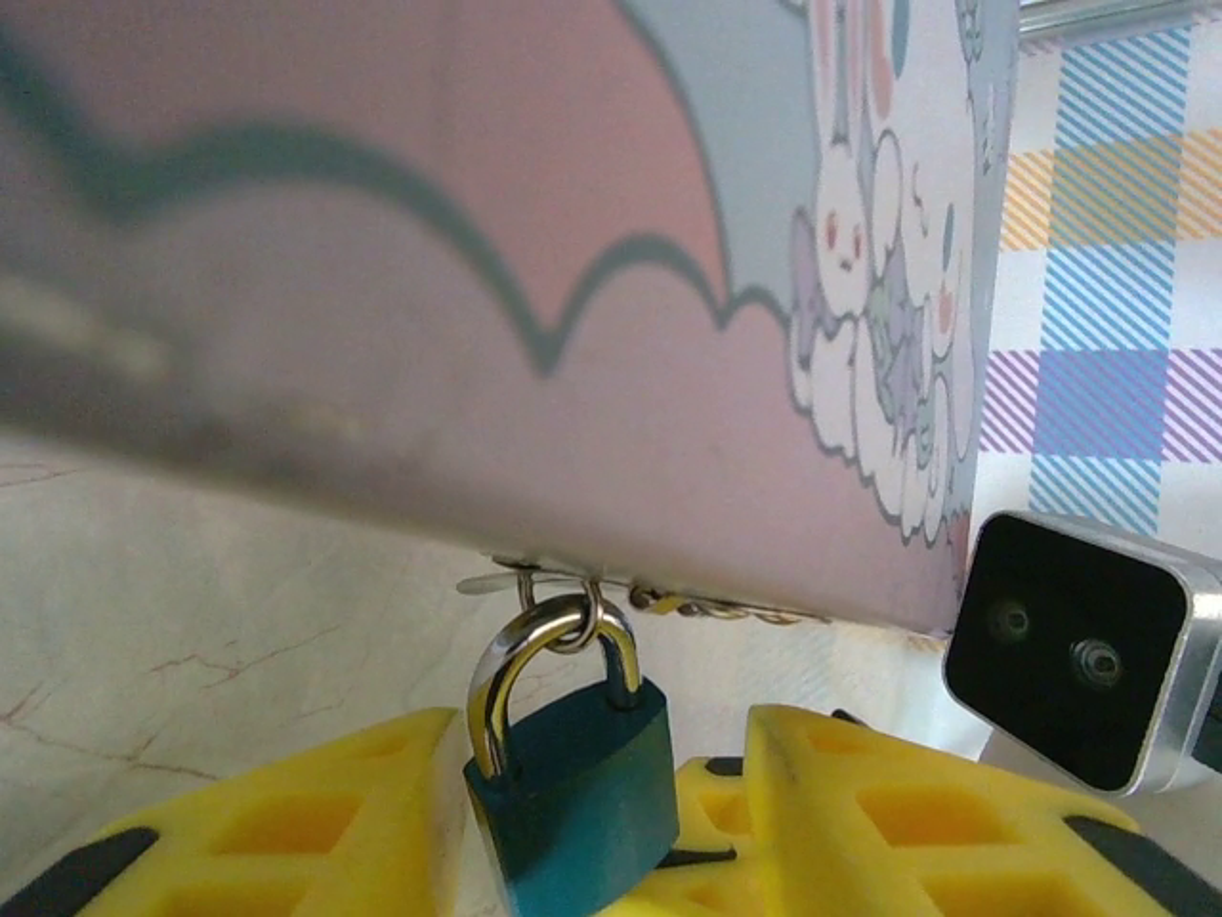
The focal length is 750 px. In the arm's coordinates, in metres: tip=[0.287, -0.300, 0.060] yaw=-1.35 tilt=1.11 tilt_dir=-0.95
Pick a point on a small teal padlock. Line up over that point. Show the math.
Small teal padlock: pixel (573, 774)
Where the gripper would land: (362, 683)
Offset right in the image ≈ -0.012 m (measured in the arm's xy plane; from this camera angle, the point appears right of the landing spot)
Offset up in the image ≈ 0.002 m
Image right, in the arm's axes = (cos(yaw), sin(yaw)) = (cos(-1.35), sin(-1.35)) = (0.219, -0.976)
Image up, in the arm's axes = (-sin(yaw), cos(yaw)) = (0.976, 0.219)
Move = offset right × image right + offset up × image up = -0.012 × (0.219, -0.976) + 0.002 × (0.976, 0.219) = (-0.001, 0.012) m
Target = tip + move = (0.287, -0.300) + (-0.001, 0.012) = (0.286, -0.288) m
Length of the move = √((-0.001)² + 0.012²) = 0.012 m
Lined up already (within 0.02 m)? 0.012 < 0.02, so yes
